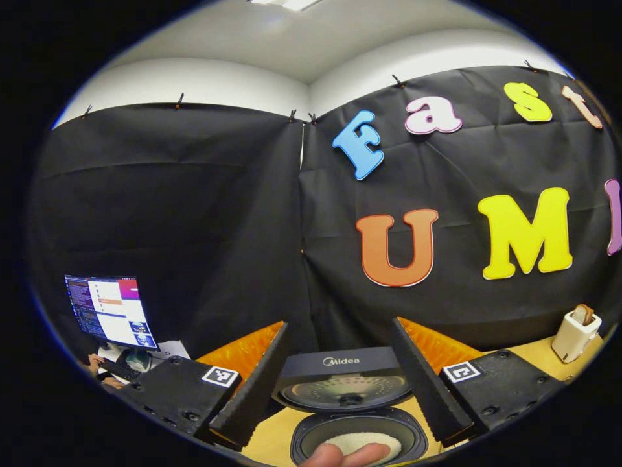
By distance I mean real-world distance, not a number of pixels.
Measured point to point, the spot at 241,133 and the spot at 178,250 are 638mm apart.
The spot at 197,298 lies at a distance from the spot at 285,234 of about 523mm.
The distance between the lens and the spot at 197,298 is 743mm.
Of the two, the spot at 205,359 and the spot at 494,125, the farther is the spot at 494,125.
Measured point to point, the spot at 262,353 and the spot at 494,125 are 847mm apart.
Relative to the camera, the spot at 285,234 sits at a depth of 959mm.
